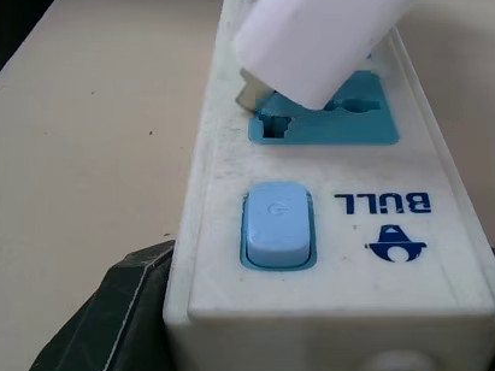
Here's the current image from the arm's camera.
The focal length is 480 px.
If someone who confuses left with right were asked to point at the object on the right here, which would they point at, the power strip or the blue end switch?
The blue end switch

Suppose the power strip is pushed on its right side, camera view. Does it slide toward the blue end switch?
Yes

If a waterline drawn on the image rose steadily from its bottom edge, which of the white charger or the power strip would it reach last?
The white charger

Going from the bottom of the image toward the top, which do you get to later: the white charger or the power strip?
The white charger

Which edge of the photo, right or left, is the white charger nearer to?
Right

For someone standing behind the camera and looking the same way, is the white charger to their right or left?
Right

